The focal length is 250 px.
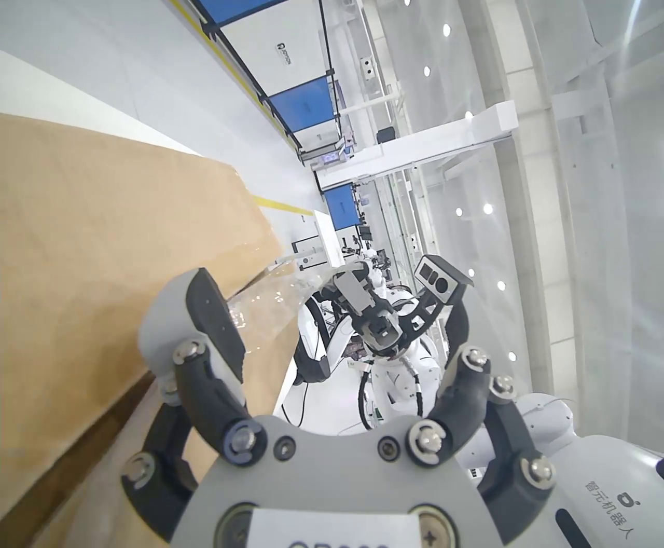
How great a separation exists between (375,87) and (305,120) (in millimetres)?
2648

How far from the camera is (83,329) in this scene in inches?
3.40

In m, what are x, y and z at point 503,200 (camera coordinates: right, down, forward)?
(3.363, -1.495, 4.976)

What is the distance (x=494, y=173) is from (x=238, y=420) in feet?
20.486

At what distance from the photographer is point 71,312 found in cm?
8.3

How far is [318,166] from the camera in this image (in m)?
5.696

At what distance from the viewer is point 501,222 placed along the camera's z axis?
16.945ft

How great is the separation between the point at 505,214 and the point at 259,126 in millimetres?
4896

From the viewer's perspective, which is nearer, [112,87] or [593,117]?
[112,87]

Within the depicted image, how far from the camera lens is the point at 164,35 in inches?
57.21

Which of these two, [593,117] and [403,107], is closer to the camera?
[593,117]

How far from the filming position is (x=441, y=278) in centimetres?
29.4

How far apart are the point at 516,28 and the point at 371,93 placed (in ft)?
9.479

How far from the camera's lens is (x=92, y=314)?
3.59 inches

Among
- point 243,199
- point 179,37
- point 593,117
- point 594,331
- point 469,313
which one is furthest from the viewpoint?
point 594,331

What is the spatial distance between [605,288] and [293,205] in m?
5.483

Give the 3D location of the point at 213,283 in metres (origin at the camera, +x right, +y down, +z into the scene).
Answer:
(-0.053, 0.004, 0.104)

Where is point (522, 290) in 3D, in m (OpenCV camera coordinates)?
(3.916, 0.361, 5.194)

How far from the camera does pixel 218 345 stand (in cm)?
8.3

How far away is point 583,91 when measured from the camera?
3.349 m

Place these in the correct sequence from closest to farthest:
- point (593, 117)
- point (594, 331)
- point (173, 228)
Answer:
point (173, 228) → point (593, 117) → point (594, 331)

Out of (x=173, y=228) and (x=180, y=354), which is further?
(x=173, y=228)

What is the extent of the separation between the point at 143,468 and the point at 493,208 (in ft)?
20.885
